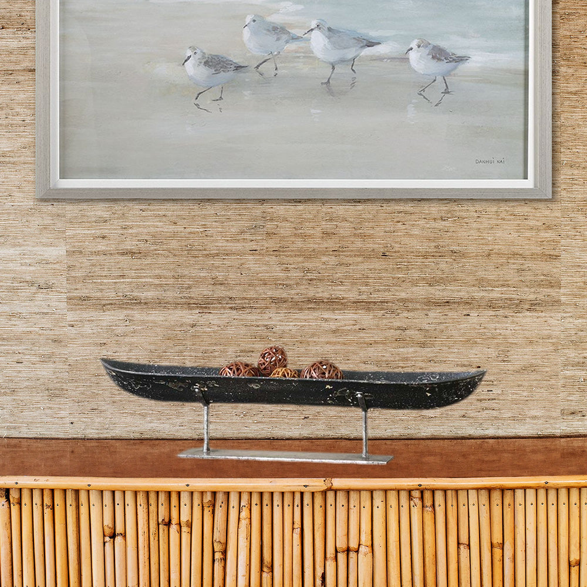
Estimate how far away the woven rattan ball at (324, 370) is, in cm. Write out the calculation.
Opposite edges: (301, 371), (342, 372)
Actual size ≈ 6.5 cm
Size in the image = √((342 - 301)² + (372 - 371)²) = 41 px
Focal length ≈ 1550 px
Distance from the camera = focal length · actual size / size in the image = 1550 · 6.5 / 41 = 245.7 cm
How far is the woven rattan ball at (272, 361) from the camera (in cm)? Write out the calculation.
Opposite edges: (269, 346), (269, 376)
Actual size ≈ 4.6 cm
Size in the image = 376 - 346 = 30 px
Distance from the camera = focal length · actual size / size in the image = 1550 · 4.6 / 30 = 237.7 cm
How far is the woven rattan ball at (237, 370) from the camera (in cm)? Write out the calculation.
Opposite edges: (218, 372), (260, 373)
Actual size ≈ 6.5 cm
Size in the image = √((260 - 218)² + (373 - 372)²) = 42 px
Distance from the camera = focal length · actual size / size in the image = 1550 · 6.5 / 42 = 239.9 cm
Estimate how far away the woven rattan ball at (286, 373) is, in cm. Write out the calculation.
Opposite edges: (270, 374), (299, 375)
Actual size ≈ 4.5 cm
Size in the image = √((299 - 270)² + (375 - 374)²) = 29 px
Distance from the camera = focal length · actual size / size in the image = 1550 · 4.5 / 29 = 240.5 cm
